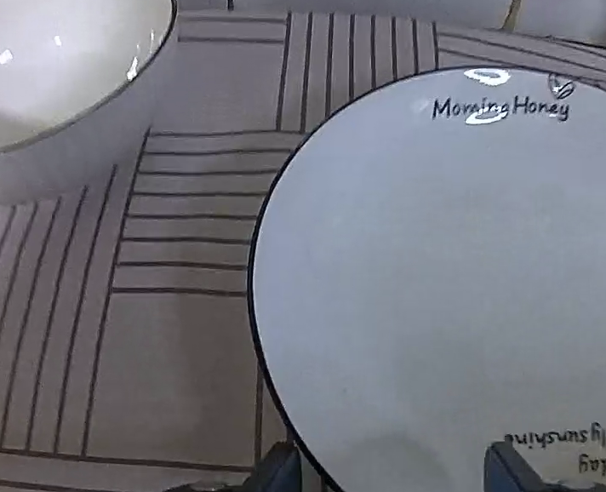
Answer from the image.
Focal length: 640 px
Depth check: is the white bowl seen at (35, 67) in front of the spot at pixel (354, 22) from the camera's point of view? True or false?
True
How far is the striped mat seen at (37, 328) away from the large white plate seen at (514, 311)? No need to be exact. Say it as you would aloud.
Seventeen centimetres
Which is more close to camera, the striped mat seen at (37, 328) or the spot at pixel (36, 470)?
The spot at pixel (36, 470)
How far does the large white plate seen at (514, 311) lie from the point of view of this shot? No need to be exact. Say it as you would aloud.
Twenty-one centimetres
